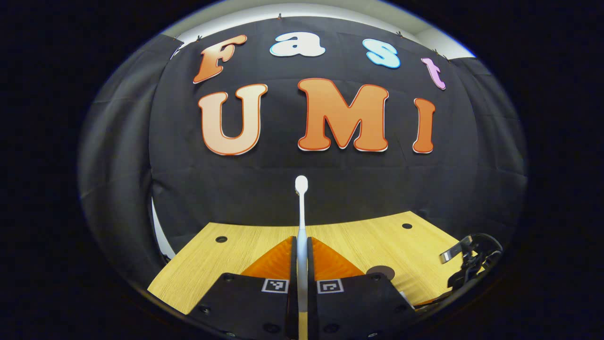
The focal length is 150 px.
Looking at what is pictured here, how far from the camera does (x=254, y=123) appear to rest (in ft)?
1.721

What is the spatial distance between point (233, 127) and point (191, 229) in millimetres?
633

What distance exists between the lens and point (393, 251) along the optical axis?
0.424m

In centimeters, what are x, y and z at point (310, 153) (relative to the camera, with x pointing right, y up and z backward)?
(3.4, 8.2, -56.6)

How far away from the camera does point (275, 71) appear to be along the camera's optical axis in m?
0.467

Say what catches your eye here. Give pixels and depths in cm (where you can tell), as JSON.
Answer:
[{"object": "white toothbrush", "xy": [301, 208]}, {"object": "dark round coaster", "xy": [380, 269], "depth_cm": 34.2}]

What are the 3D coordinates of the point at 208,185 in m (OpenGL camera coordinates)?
(-0.413, -0.063, -0.578)

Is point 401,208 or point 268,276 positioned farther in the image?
point 401,208

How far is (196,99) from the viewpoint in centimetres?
47.9

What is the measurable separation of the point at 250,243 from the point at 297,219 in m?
0.239

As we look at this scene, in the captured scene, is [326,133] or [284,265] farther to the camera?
[326,133]

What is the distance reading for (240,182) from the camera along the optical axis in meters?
0.583

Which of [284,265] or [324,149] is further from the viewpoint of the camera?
[324,149]

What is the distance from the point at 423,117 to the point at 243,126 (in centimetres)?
83.1

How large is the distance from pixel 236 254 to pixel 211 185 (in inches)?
13.75

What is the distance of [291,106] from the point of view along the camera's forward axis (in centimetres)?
51.4

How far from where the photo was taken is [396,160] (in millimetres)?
583

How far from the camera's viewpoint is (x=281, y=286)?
0.199ft
